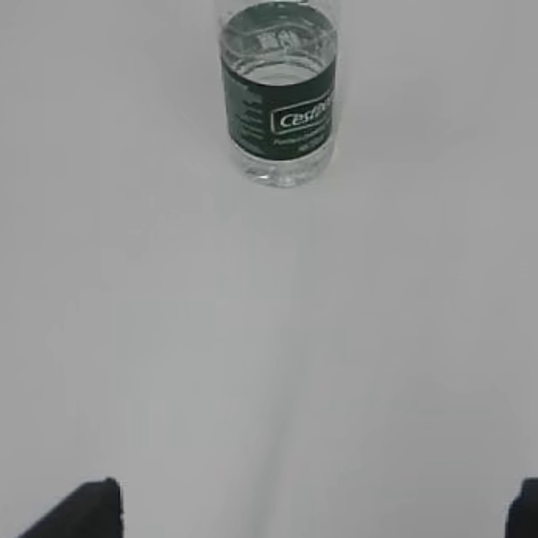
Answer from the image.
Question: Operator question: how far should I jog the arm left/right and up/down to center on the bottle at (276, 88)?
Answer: Left 11mm, up 32mm.

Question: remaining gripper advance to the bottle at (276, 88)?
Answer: 302mm.

